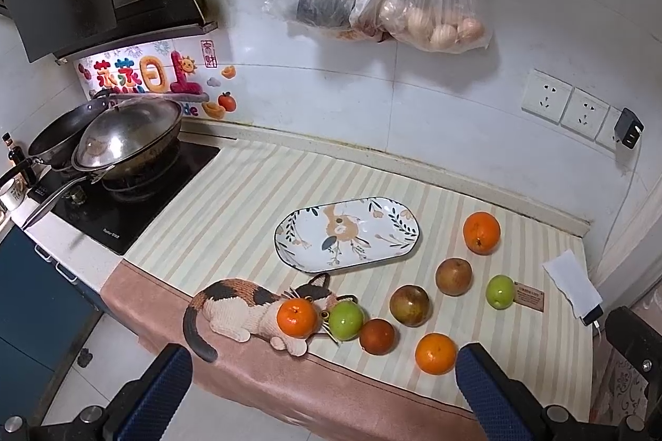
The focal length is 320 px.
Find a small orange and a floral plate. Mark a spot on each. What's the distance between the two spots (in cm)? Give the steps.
Small orange: pixel (298, 317), depth ~ 48.3 cm
Floral plate: pixel (330, 237), depth ~ 62.6 cm
Gap across the image ~ 13.8 cm
Depth gap = 62.6 - 48.3 = 14.3 cm
Straight-line distance = sqrt(gap across the image**2 + depth gap**2) = sqrt(13.8**2 + 14.3**2) = 19.9 cm
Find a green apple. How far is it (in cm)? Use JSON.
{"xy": [499, 289], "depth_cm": 50.0}
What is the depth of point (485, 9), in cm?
37.3
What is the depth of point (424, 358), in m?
0.442
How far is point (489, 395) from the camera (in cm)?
8.4
